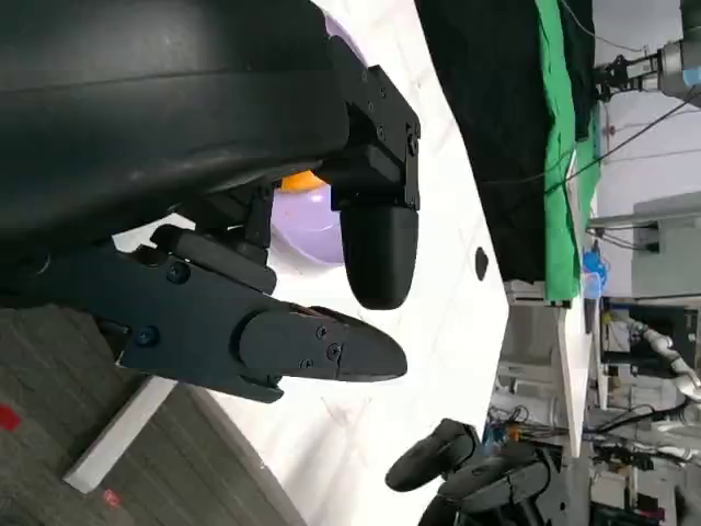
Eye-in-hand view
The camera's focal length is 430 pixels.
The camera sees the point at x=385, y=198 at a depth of 12.2 centimetres.
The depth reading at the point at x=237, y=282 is 8.3 centimetres.
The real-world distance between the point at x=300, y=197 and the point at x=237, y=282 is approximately 26.3 centimetres.
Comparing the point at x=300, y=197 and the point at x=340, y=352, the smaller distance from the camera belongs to the point at x=340, y=352.
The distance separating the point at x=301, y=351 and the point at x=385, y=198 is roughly 5.2 centimetres.
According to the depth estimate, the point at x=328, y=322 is 9.7 centimetres from the camera.
